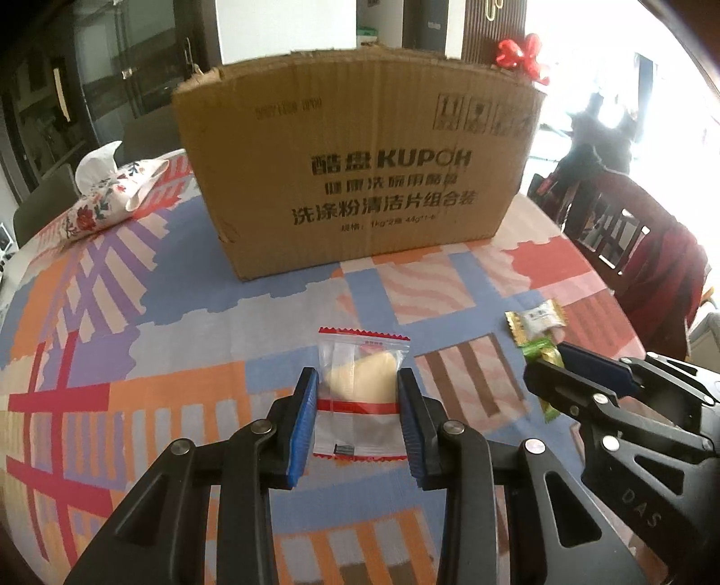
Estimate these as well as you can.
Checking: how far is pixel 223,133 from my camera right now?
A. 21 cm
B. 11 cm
B
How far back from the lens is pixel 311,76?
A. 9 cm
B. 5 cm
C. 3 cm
A
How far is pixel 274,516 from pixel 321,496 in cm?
3 cm
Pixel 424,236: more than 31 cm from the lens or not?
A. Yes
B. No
B
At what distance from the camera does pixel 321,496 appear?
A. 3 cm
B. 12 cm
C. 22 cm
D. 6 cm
B
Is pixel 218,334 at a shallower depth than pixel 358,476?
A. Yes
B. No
B
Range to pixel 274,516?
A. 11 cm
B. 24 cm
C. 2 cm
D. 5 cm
A
